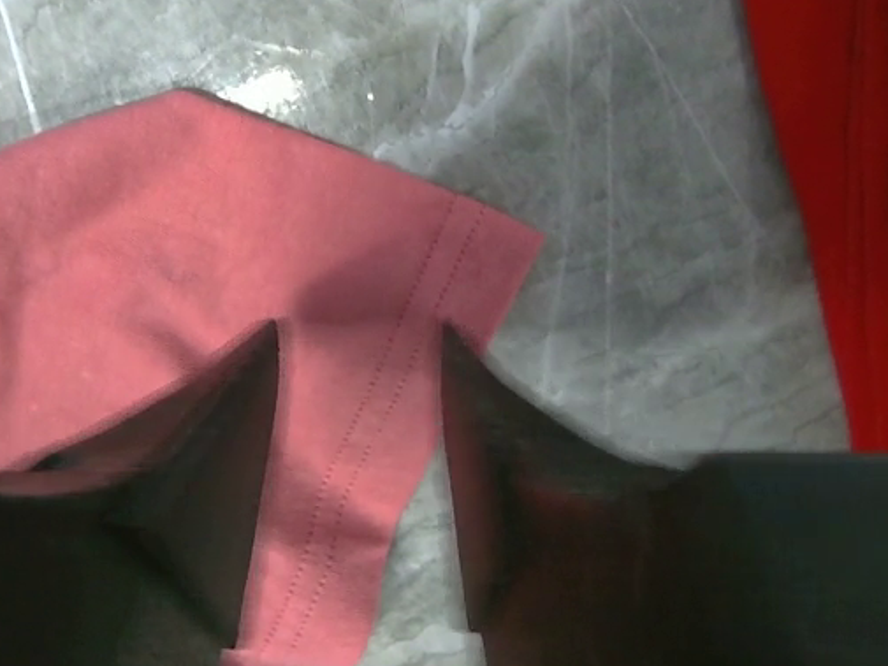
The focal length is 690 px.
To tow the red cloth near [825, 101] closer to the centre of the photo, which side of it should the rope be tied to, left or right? Left.
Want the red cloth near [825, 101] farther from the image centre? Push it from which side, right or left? Left.
